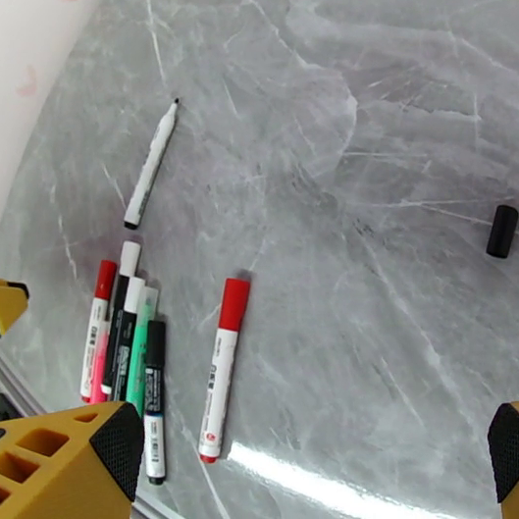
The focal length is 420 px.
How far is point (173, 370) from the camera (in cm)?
31.5
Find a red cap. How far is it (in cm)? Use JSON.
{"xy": [235, 289], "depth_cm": 29.9}
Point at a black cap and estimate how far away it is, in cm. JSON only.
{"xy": [157, 343], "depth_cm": 31.8}
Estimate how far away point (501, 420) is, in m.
0.086
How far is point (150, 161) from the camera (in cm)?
37.3
